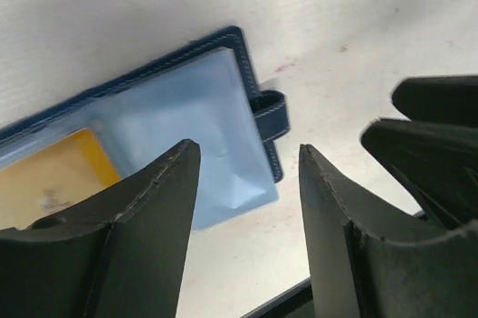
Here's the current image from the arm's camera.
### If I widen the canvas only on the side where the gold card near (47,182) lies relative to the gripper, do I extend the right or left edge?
left

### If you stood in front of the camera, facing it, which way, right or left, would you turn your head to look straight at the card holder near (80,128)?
right

